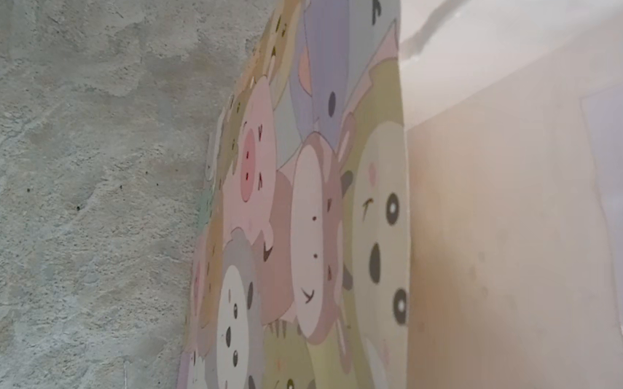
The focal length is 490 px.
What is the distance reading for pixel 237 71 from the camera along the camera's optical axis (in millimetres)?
364

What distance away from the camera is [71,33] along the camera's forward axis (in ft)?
1.072

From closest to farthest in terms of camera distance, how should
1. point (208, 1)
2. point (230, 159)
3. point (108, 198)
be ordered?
point (230, 159)
point (108, 198)
point (208, 1)

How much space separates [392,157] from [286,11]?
0.096 metres

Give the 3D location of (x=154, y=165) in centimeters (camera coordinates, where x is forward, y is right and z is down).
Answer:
(33.3, -9.8, -1.8)

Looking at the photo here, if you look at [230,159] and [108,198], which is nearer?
[230,159]

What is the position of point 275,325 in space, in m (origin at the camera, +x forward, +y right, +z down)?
(0.149, -0.009, 0.036)

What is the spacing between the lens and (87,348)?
0.304m

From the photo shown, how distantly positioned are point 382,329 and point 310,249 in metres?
0.043

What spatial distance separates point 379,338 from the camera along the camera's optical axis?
0.087 m

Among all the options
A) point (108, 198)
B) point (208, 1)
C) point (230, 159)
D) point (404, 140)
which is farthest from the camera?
point (208, 1)

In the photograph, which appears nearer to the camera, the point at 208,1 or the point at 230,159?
the point at 230,159

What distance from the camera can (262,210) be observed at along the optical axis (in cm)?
17.5

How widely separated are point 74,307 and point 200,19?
0.192 meters

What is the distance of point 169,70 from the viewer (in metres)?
0.346

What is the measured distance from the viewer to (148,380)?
31.2cm

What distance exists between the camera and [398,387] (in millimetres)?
81

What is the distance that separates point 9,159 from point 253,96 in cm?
17.2

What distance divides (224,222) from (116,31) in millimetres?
174

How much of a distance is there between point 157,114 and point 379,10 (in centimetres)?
26.4

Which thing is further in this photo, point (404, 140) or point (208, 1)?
point (208, 1)

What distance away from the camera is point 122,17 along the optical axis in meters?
0.341

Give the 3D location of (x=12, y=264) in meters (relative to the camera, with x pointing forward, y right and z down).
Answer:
(0.298, -0.160, 0.035)
